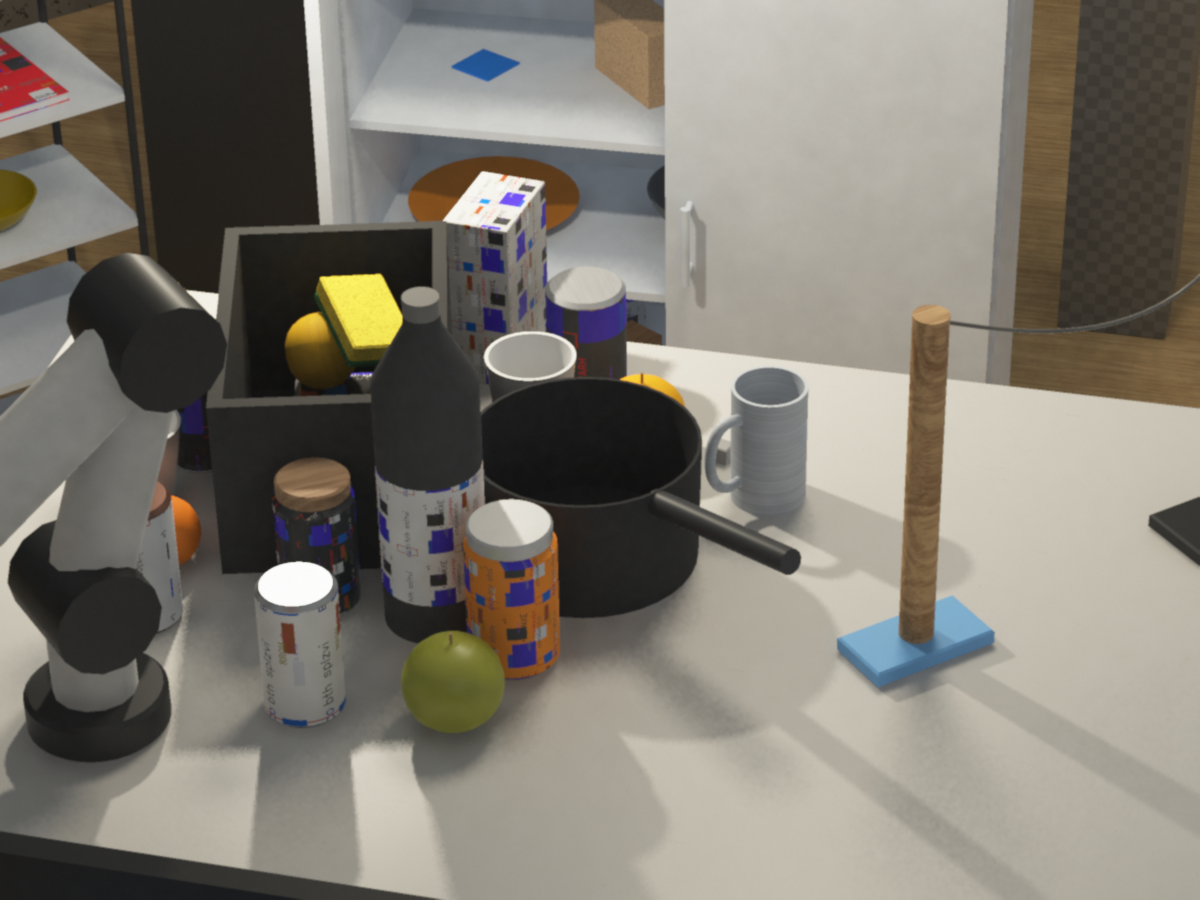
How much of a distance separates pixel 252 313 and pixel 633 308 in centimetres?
124.3

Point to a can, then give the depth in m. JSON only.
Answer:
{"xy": [590, 319], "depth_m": 2.993}

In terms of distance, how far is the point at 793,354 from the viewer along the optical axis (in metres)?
3.921

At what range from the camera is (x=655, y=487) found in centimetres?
290.7

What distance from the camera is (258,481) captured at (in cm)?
278.5

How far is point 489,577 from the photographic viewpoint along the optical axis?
2647mm

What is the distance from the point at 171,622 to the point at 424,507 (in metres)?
0.256

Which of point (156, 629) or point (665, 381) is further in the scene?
point (665, 381)

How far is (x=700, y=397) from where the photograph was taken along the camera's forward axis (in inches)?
120.41

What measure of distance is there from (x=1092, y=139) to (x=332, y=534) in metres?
2.002

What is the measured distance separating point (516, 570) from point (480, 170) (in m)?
1.596

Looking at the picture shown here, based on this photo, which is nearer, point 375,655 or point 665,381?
point 375,655

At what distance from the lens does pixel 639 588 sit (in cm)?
277.2

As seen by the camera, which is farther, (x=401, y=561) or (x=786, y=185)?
(x=786, y=185)

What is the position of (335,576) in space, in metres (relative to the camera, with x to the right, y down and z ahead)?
(-0.220, 0.105, 2.752)

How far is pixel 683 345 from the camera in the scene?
3946 millimetres

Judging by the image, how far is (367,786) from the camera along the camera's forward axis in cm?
259.6

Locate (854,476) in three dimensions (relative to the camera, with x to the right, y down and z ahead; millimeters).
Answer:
(227, 24, 2946)
